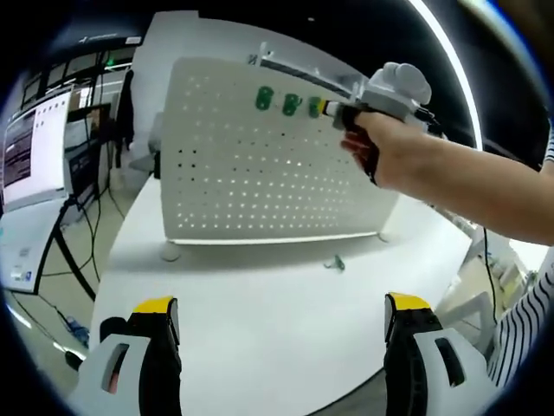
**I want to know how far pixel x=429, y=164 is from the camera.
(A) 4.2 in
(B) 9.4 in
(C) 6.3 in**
A

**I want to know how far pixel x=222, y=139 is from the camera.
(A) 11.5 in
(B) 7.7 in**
A

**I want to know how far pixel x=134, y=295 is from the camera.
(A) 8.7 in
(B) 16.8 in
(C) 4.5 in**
A

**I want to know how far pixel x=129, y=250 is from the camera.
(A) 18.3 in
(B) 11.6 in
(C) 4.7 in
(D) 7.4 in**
B

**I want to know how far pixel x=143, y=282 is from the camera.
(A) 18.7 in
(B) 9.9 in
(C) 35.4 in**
B

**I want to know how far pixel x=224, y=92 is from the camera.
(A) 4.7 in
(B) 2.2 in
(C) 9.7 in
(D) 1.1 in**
C

